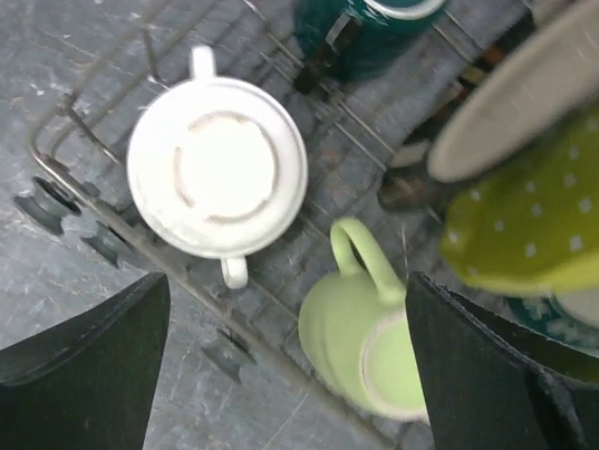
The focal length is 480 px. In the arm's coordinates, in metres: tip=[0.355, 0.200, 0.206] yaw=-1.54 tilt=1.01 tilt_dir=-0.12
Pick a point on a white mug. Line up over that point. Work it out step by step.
White mug: at (218, 162)
Going straight down, the gripper lands at: (234, 277)
Error right in the picture ≈ -0.013 m
Error up in the picture ≈ 0.064 m
Picture right, in the arm's axes = (cos(yaw), sin(yaw)) = (cos(-1.54), sin(-1.54)) = (0.031, -1.000)
Picture up, in the arm's axes = (-sin(yaw), cos(yaw)) = (1.000, 0.031)
Move = error right × picture right + error up × picture up = -0.013 × (0.031, -1.000) + 0.064 × (1.000, 0.031) = (0.064, 0.015) m
Target = tip + move = (0.355, 0.200) + (0.064, 0.015) = (0.419, 0.215) m
Length of the move = √(0.064² + 0.015²) = 0.066 m
Lined up already (within 0.02 m)? 0.066 ≥ 0.02, so no
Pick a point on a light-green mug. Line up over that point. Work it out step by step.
Light-green mug: at (353, 316)
Going straight down, the gripper lands at: (234, 277)
Error right in the picture ≈ 0.058 m
Error up in the picture ≈ -0.021 m
Picture right, in the arm's axes = (cos(yaw), sin(yaw)) = (cos(-1.54), sin(-1.54)) = (0.031, -1.000)
Picture up, in the arm's axes = (-sin(yaw), cos(yaw)) = (1.000, 0.031)
Move = error right × picture right + error up × picture up = 0.058 × (0.031, -1.000) + (-0.021) × (1.000, 0.031) = (-0.019, -0.059) m
Target = tip + move = (0.355, 0.200) + (-0.019, -0.059) = (0.336, 0.141) m
Length of the move = √((-0.019)² + (-0.059)²) = 0.062 m
Lined up already (within 0.02 m)? 0.062 ≥ 0.02, so no
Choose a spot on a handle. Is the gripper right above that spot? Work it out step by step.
Handle: at (349, 235)
Going straight down, the gripper lands at: (234, 277)
Error right in the picture ≈ 0.067 m
Error up in the picture ≈ 0.025 m
Picture right, in the arm's axes = (cos(yaw), sin(yaw)) = (cos(-1.54), sin(-1.54)) = (0.031, -1.000)
Picture up, in the arm's axes = (-sin(yaw), cos(yaw)) = (1.000, 0.031)
Move = error right × picture right + error up × picture up = 0.067 × (0.031, -1.000) + 0.025 × (1.000, 0.031) = (0.027, -0.066) m
Target = tip + move = (0.355, 0.200) + (0.027, -0.066) = (0.382, 0.134) m
Length of the move = √(0.027² + (-0.066)²) = 0.071 m
Lined up (within 0.02 m)? 0.071 ≥ 0.02, so no
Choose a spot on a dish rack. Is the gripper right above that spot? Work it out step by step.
Dish rack: at (224, 6)
Going straight down, the gripper lands at: (234, 277)
Error right in the picture ≈ -0.005 m
Error up in the picture ≈ 0.195 m
Picture right, in the arm's axes = (cos(yaw), sin(yaw)) = (cos(-1.54), sin(-1.54)) = (0.031, -1.000)
Picture up, in the arm's axes = (-sin(yaw), cos(yaw)) = (1.000, 0.031)
Move = error right × picture right + error up × picture up = -0.005 × (0.031, -1.000) + 0.195 × (1.000, 0.031) = (0.195, 0.011) m
Target = tip + move = (0.355, 0.200) + (0.195, 0.011) = (0.550, 0.211) m
Length of the move = √(0.195² + 0.011²) = 0.195 m
Lined up (within 0.02 m)? 0.195 ≥ 0.02, so no
